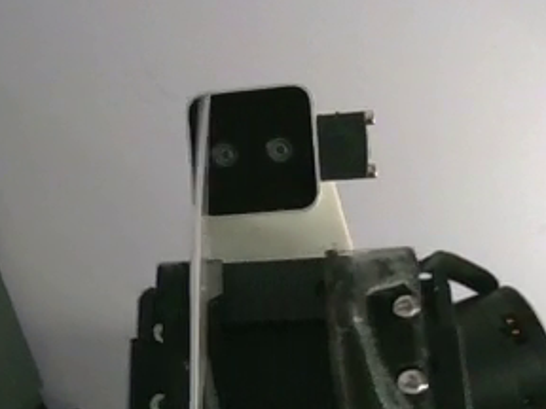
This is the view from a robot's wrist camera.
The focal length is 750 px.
the surface at (19, 406) distance from lens (cm):
61.3
farthest of the surface at (2, 406) and the surface at (289, 218):
surface at (2, 406)
the surface at (493, 300)-the surface at (490, 95) closer to camera:
surface at (493, 300)
distance camera to the surface at (82, 391) (cm):
74.6
Distance (the surface at (493, 300), the surface at (289, 218)) (cm):
10.7
distance from camera to the surface at (412, 86) (cm):
75.3
